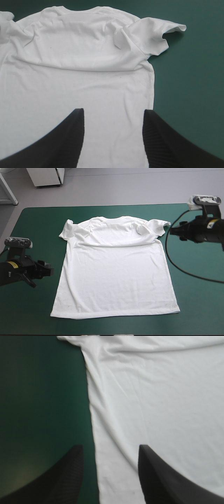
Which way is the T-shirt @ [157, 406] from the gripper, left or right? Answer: right
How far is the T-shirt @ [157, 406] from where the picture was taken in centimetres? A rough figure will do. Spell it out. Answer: thirty-eight centimetres
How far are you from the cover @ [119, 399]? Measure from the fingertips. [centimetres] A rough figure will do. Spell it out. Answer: twenty-five centimetres
